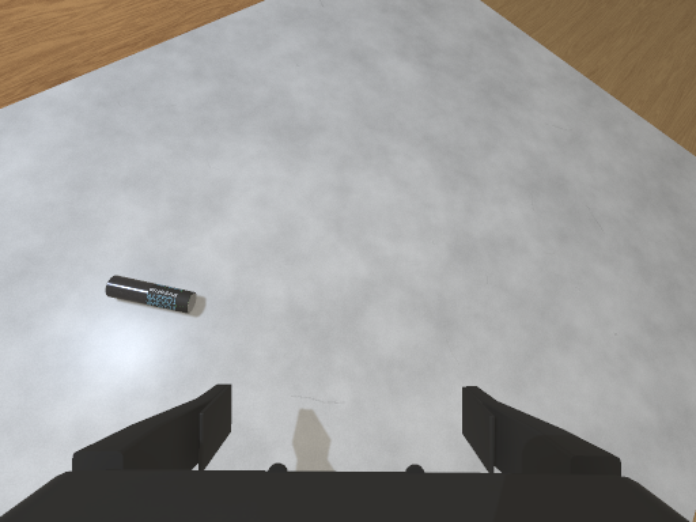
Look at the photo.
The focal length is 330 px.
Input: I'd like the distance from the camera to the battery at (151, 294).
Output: Close to 20.4 centimetres.
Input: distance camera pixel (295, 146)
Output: Looks like 28.5 centimetres.
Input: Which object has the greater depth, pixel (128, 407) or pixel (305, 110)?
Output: Pixel (305, 110), it's more distant.
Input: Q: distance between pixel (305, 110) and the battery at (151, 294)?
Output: Estimated: 20.6 centimetres.
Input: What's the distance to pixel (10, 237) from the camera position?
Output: The camera is 21.5 centimetres from pixel (10, 237).
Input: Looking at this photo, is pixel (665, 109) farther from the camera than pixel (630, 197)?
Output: Yes
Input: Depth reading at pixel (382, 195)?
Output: The depth is 28.2 centimetres.
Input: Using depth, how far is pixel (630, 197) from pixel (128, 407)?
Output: Looks like 47.0 centimetres.
